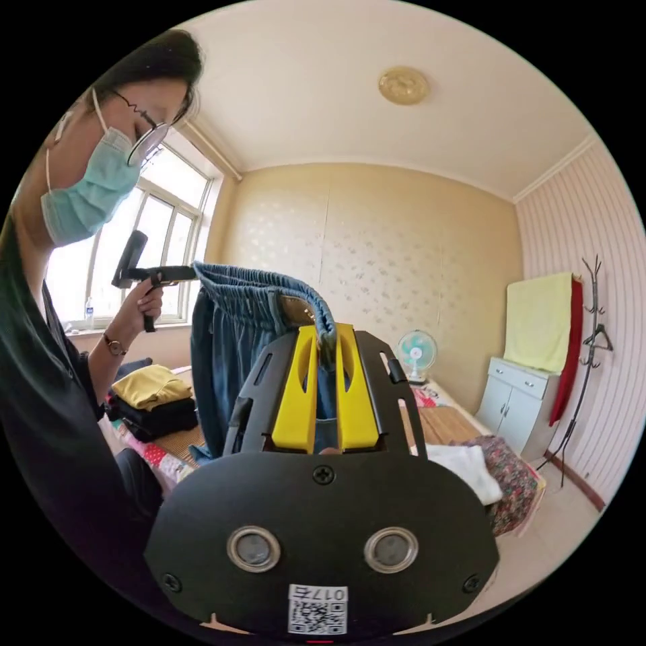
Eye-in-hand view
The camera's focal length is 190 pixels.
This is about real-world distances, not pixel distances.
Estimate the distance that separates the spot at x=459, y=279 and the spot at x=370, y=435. about 2.49 m
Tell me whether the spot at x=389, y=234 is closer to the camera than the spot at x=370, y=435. no
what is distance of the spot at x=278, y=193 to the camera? about 2.09 m
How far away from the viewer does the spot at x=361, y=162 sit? about 1.88 m
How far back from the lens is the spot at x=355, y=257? about 2.05 m
